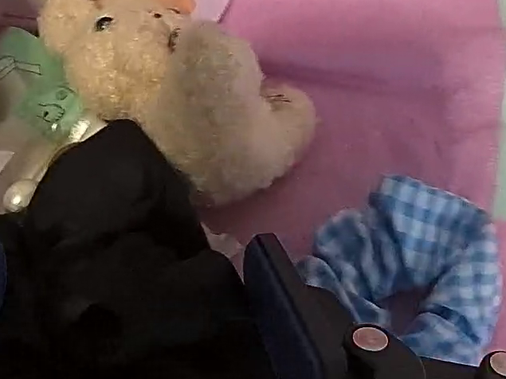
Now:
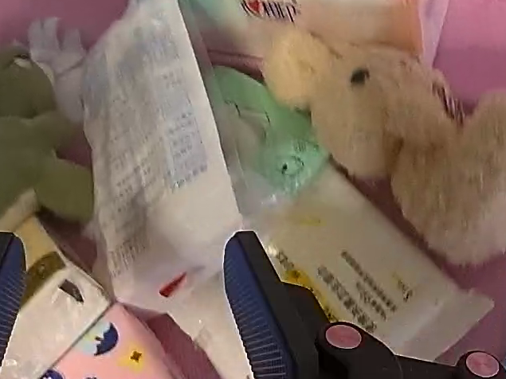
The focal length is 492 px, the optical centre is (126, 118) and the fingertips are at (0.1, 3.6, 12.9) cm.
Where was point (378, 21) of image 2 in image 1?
out of view
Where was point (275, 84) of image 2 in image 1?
[46, 38]
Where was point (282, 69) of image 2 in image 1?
[51, 24]
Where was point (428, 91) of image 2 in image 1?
[158, 30]
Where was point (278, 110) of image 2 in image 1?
[49, 63]
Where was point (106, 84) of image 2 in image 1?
out of view
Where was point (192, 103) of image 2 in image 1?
out of view
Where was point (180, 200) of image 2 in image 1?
out of view
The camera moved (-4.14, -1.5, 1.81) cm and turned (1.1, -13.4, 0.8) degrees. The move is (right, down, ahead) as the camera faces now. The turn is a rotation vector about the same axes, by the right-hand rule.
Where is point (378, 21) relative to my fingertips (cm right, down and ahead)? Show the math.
In image 1: out of view, so can't triangulate
Depth ≈ 15.5 cm
Right of the camera ≈ 8.9 cm
Down from the camera ≈ -3.4 cm
Offset = (right, down, depth) − fingertips = (8.9, -3.4, 15.5) − (0.1, 3.6, 12.9) = (8.8, -7.0, 2.6) cm
Between the fingers? no
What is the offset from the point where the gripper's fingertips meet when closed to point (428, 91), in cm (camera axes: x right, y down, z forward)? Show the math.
In image 1: (158, 30)
Lens distortion: too large to triangulate
Depth ≈ 11.3 cm
Right of the camera ≈ 8.0 cm
Down from the camera ≈ -0.7 cm
Offset = (right, down, depth) − fingertips = (8.0, -0.7, 11.3) − (0.1, 3.6, 12.9) = (7.9, -4.3, -1.6) cm
Between the fingers? no
